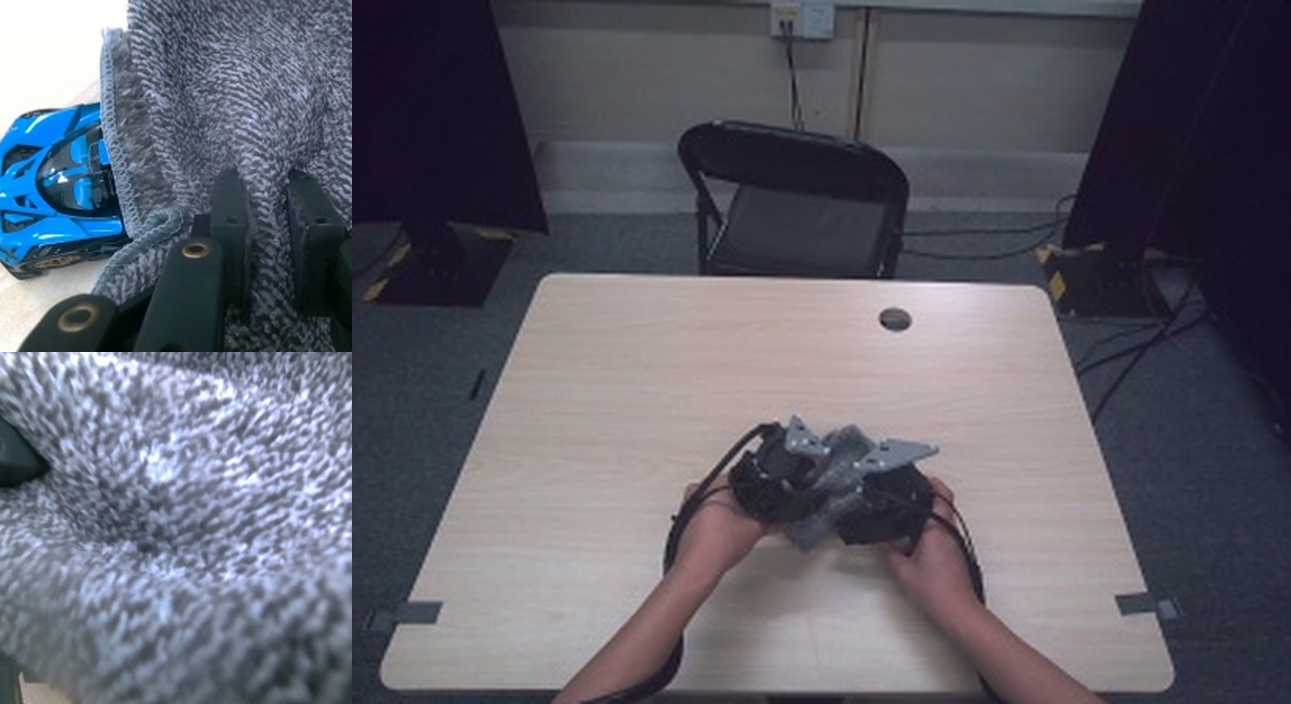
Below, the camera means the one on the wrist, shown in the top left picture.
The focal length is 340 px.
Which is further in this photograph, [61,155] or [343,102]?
[61,155]

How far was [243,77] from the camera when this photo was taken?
0.333 ft

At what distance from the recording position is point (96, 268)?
6.07 inches

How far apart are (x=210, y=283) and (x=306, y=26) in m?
0.08

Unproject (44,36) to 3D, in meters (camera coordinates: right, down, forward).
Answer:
(-0.074, -0.080, 0.207)

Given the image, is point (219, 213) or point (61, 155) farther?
point (61, 155)

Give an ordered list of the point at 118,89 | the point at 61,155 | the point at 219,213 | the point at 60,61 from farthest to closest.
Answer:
the point at 60,61, the point at 61,155, the point at 118,89, the point at 219,213

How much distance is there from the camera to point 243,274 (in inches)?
2.84

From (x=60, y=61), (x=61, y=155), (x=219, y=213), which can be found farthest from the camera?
(x=60, y=61)

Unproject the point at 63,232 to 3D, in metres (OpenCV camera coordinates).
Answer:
(-0.042, 0.022, 0.138)

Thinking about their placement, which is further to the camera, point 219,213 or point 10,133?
point 10,133

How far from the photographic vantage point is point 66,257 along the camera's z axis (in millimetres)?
142

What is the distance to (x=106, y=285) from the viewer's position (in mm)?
91

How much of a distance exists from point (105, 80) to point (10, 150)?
0.06 meters

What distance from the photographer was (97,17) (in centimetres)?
20.8

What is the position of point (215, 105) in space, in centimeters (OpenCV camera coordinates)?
(1.2, -2.1, 10.0)

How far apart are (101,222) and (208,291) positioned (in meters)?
0.09

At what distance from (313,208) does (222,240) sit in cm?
2.2

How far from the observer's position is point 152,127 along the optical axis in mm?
102

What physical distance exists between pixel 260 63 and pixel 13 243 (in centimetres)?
11.3

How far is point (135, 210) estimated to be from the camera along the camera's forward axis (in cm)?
10.4

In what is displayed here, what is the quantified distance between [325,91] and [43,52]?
0.545 ft

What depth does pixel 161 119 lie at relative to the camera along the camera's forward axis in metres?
0.10
